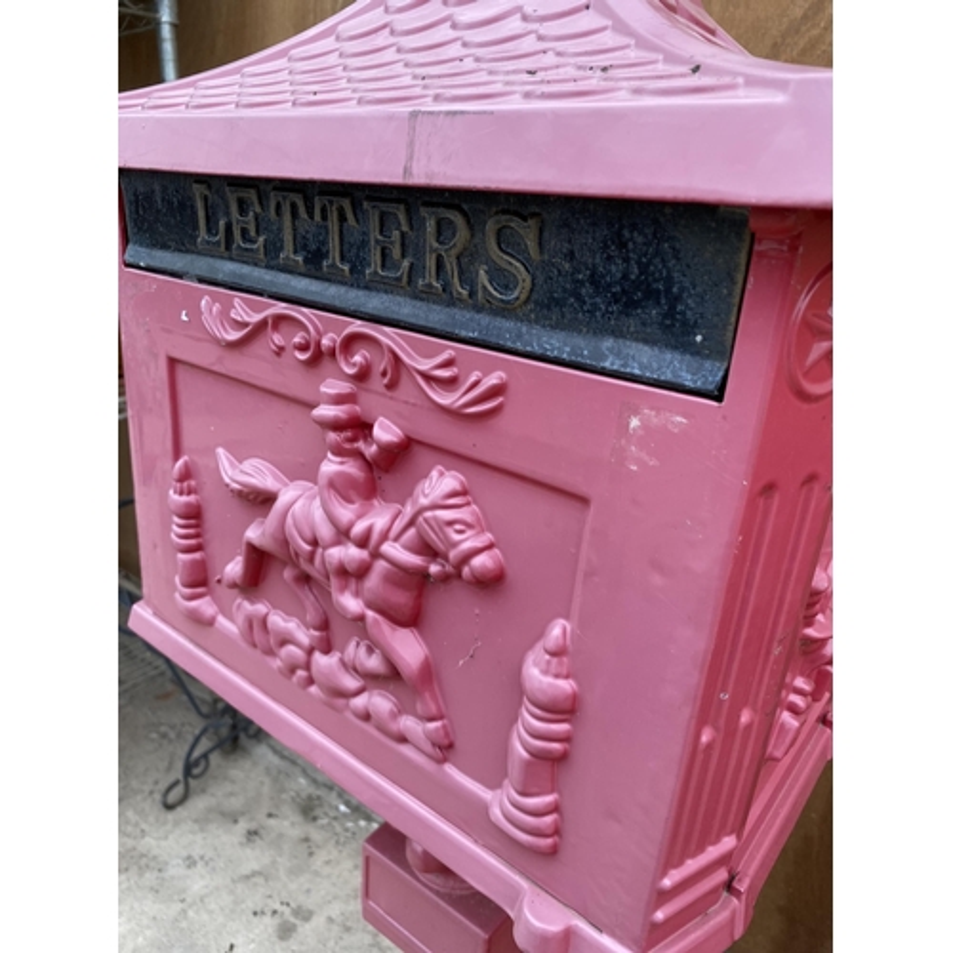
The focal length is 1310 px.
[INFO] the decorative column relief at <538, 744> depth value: 41.4 cm
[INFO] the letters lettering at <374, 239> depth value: 42.6 cm
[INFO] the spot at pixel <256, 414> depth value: 49.2 cm
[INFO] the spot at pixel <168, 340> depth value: 52.2 cm
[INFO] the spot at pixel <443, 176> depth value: 38.4 cm
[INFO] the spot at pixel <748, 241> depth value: 35.0 cm
